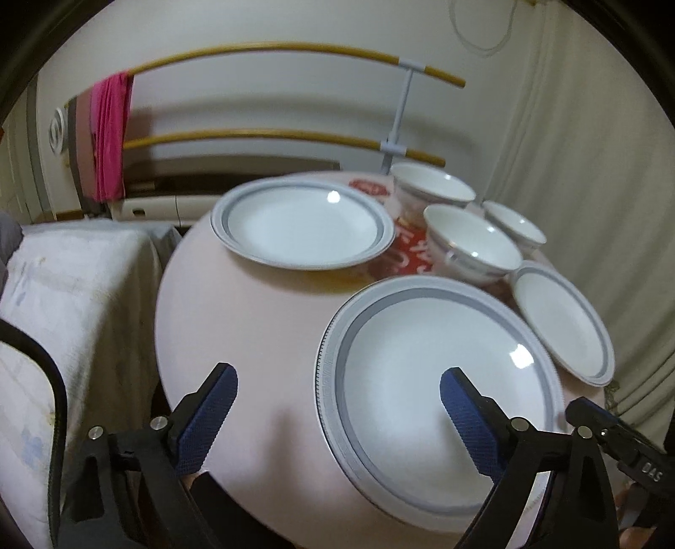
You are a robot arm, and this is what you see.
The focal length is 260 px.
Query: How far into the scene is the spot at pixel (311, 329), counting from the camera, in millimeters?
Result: It's 215 millimeters away.
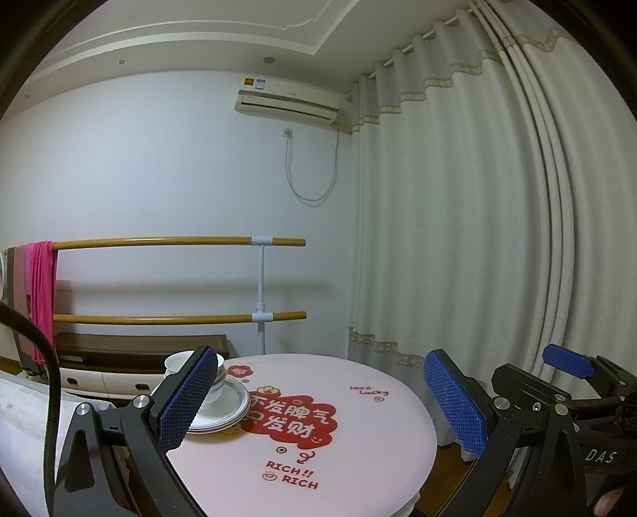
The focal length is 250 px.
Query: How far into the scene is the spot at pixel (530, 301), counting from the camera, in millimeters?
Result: It's 676 millimeters away.
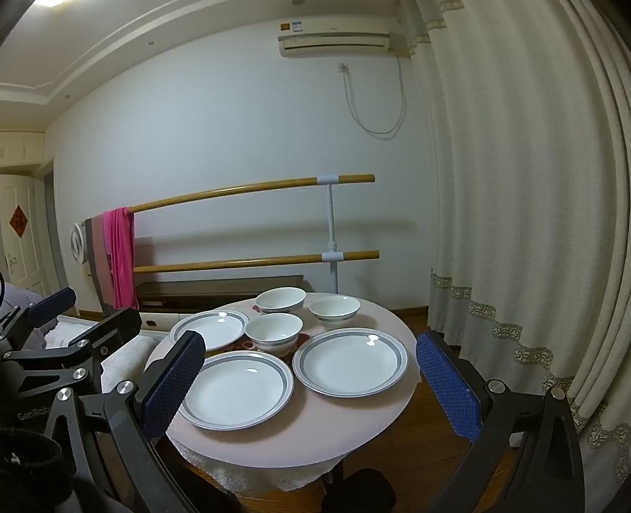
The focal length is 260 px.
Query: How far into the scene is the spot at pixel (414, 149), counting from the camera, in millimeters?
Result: It's 1663 millimeters away.
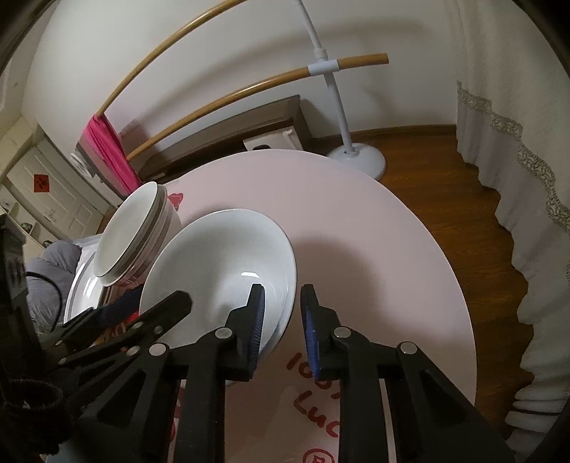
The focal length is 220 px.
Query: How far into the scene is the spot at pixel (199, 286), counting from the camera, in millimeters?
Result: It's 161 millimeters away.
